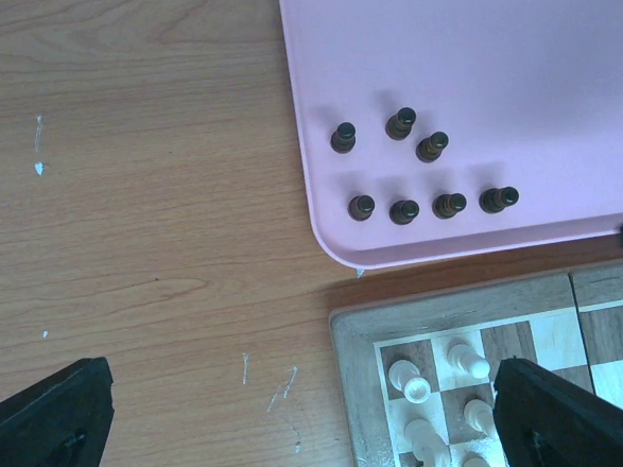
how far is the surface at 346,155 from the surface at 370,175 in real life Looks like 20 millimeters.
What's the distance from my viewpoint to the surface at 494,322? Depth: 242 millimeters.
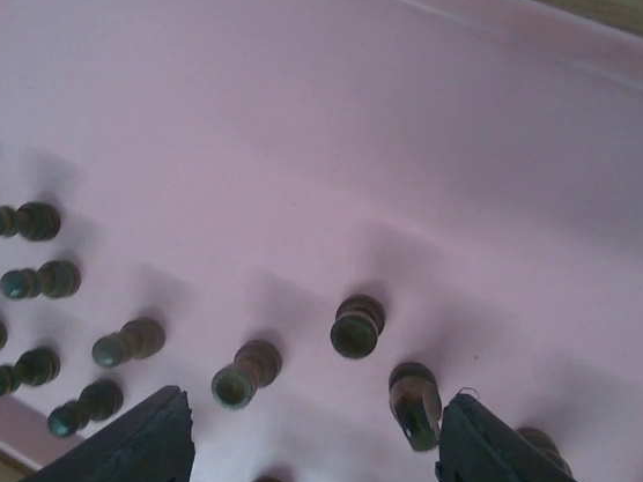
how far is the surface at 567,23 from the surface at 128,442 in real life Looks like 160 millimeters.
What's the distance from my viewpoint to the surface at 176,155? Depth: 169 millimeters.
